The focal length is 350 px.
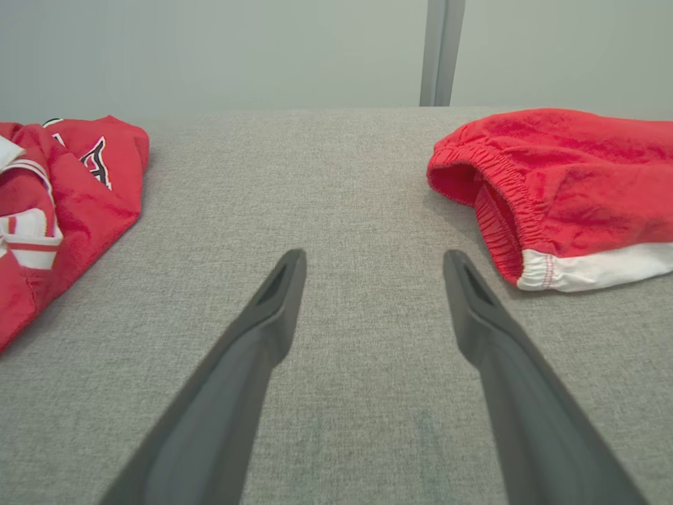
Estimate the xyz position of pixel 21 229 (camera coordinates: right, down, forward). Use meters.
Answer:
(-0.172, -0.013, 0.193)

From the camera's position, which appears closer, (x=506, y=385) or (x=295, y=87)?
(x=506, y=385)

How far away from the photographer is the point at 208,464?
6.1cm

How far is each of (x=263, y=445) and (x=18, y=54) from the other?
88.9cm

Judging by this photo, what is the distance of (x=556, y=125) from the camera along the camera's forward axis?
0.221m

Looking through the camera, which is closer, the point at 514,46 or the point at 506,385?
the point at 506,385

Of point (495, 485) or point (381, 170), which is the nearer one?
point (495, 485)

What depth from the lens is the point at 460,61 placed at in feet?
2.171

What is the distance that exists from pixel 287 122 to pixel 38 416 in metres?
0.318

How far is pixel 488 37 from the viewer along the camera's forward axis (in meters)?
0.629

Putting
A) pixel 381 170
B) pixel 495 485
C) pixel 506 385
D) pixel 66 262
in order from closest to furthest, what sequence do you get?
pixel 506 385 → pixel 495 485 → pixel 66 262 → pixel 381 170

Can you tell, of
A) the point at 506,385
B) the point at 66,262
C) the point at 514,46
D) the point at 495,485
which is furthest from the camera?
the point at 514,46

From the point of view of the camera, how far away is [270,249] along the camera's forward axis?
22.4cm

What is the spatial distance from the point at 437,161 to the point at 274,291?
0.546 feet

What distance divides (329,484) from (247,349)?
10.0 cm

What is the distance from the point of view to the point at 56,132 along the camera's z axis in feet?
0.958

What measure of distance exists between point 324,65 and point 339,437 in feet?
2.239

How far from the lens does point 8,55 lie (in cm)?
65.0

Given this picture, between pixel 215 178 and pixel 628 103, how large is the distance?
0.905 m

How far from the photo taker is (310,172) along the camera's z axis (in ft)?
0.944

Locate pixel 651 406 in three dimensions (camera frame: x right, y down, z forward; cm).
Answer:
(14.5, 7.2, 14.3)

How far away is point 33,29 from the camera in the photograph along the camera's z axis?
621 mm

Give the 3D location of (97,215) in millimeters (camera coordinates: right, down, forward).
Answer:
(-161, -25, 240)
